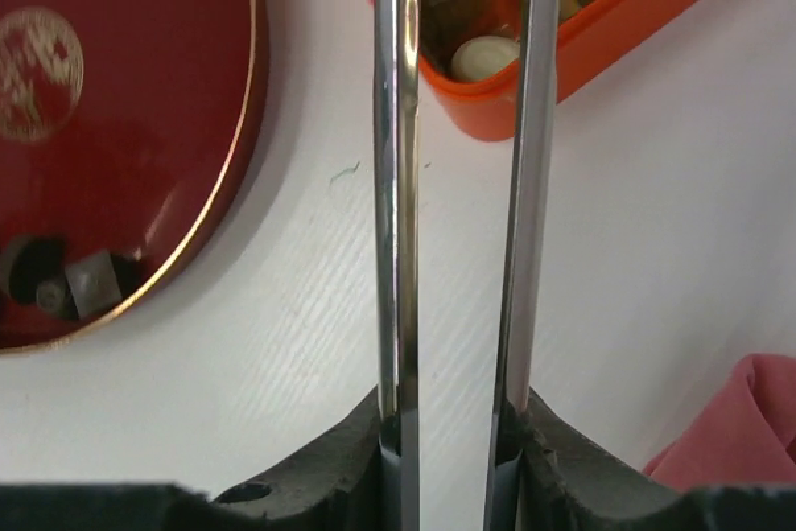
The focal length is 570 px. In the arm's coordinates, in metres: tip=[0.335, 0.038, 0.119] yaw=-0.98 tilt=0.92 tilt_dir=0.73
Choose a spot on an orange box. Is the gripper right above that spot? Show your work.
Orange box: at (610, 25)
Spot straight below the gripper: (501, 359)
Offset right in the image: about 0.046 m
Offset up in the image: about 0.127 m
Image right, in the arm's axes = (cos(yaw), sin(yaw)) = (cos(-0.98), sin(-0.98)) = (0.557, -0.830)
Image up, in the arm's axes = (-sin(yaw), cos(yaw)) = (0.830, 0.557)
Move = offset right * image right + offset up * image up = 0.046 * (0.557, -0.830) + 0.127 * (0.830, 0.557) = (0.131, 0.033) m
Goal = tip + move = (0.335, 0.038) + (0.131, 0.033) = (0.466, 0.071) m
Length of the move = sqrt(0.131^2 + 0.033^2) = 0.135 m
Lined up (within 0.02 m)? 0.135 >= 0.02, so no
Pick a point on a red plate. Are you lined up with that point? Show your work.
Red plate: at (81, 118)
Spot straight below the gripper: (501, 359)
Offset right in the image: about -0.223 m
Offset up in the image: about 0.127 m
Image right, in the arm's axes = (cos(yaw), sin(yaw)) = (cos(-0.98), sin(-0.98)) = (0.557, -0.830)
Image up, in the arm's axes = (-sin(yaw), cos(yaw)) = (0.830, 0.557)
Move = offset right * image right + offset up * image up = -0.223 * (0.557, -0.830) + 0.127 * (0.830, 0.557) = (-0.019, 0.256) m
Goal = tip + move = (0.335, 0.038) + (-0.019, 0.256) = (0.316, 0.294) m
Length of the move = sqrt((-0.019)^2 + 0.256^2) = 0.257 m
Lined up (within 0.02 m)? 0.257 >= 0.02, so no
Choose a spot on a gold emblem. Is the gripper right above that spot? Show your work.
Gold emblem: at (31, 53)
Spot straight below the gripper: (501, 359)
Offset right in the image: about -0.255 m
Offset up in the image: about 0.164 m
Image right, in the arm's axes = (cos(yaw), sin(yaw)) = (cos(-0.98), sin(-0.98)) = (0.557, -0.830)
Image up, in the arm's axes = (-sin(yaw), cos(yaw)) = (0.830, 0.557)
Move = offset right * image right + offset up * image up = -0.255 * (0.557, -0.830) + 0.164 * (0.830, 0.557) = (-0.006, 0.303) m
Goal = tip + move = (0.335, 0.038) + (-0.006, 0.303) = (0.329, 0.341) m
Length of the move = sqrt((-0.006)^2 + 0.303^2) = 0.303 m
Lined up (within 0.02 m)? 0.303 >= 0.02, so no
